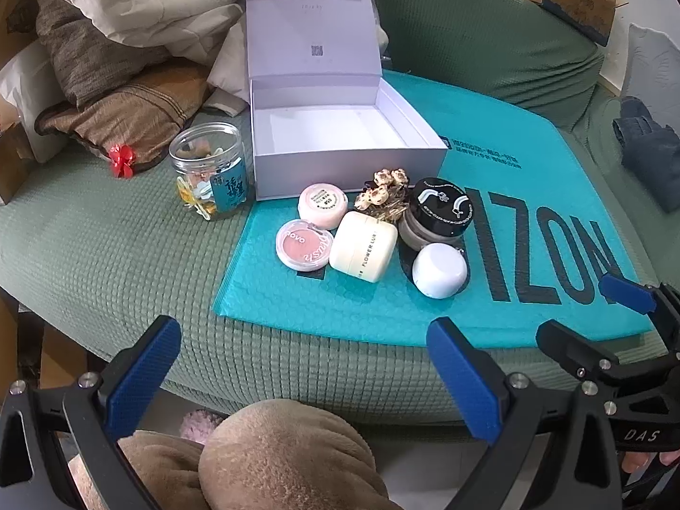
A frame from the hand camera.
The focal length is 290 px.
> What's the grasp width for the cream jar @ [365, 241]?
approximately 0.046m
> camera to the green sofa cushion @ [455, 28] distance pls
approximately 0.506m
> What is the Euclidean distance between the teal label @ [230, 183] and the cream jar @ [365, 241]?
approximately 0.140m
